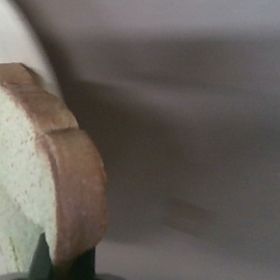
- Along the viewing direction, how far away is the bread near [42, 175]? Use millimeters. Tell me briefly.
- The camera sees the bread near [42, 175] at a depth of 134 mm.
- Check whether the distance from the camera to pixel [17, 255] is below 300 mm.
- yes
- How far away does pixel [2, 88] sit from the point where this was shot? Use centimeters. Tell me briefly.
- Along the camera's viewing axis, pixel [2, 88] is 17.0 cm out.
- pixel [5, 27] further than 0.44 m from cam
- no
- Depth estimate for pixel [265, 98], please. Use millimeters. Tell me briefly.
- Looking through the camera, pixel [265, 98] is about 245 mm away.
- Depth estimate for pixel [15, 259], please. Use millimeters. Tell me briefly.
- The depth of pixel [15, 259] is 177 mm.
